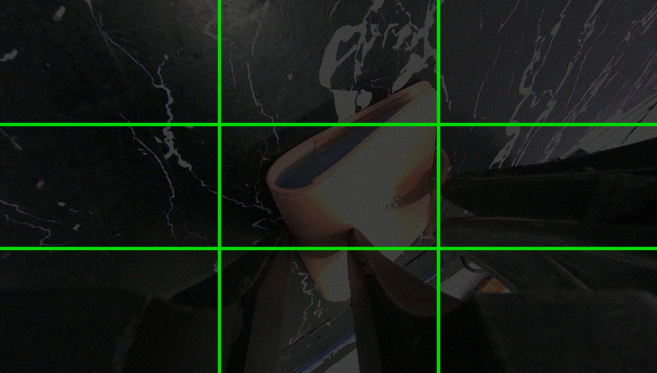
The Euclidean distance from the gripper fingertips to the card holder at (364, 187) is 3.5 cm.
